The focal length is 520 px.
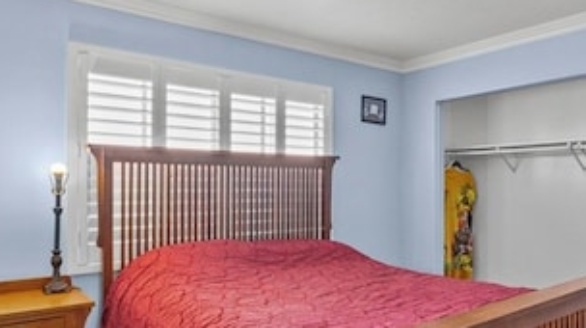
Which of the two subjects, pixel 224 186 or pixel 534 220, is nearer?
pixel 224 186

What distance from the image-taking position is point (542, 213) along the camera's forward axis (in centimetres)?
425

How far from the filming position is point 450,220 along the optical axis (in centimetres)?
459

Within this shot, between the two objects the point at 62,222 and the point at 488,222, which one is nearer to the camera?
the point at 62,222

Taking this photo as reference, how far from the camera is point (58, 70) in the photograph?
3087 mm

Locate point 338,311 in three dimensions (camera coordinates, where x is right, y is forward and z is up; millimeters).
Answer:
(195, 2101, -612)

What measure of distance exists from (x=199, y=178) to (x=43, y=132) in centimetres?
91

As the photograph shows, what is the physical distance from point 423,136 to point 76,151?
276 centimetres

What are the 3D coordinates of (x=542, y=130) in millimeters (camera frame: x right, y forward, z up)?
(2186, 4297, 293)

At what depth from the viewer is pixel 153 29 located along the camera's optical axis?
3435mm

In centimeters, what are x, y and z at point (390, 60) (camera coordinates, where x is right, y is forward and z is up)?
(89, 458, 92)

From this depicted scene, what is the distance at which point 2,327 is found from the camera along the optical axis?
2.39 meters

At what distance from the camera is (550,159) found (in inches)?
166

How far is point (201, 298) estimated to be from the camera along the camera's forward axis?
2370 millimetres

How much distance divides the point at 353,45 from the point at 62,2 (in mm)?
2074

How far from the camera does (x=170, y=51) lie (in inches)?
137

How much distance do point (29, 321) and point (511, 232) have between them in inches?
148

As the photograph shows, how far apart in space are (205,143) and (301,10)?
108 cm

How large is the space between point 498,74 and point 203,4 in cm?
220

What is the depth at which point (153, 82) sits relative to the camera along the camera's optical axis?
11.1 feet

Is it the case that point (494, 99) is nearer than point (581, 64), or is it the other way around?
point (581, 64)
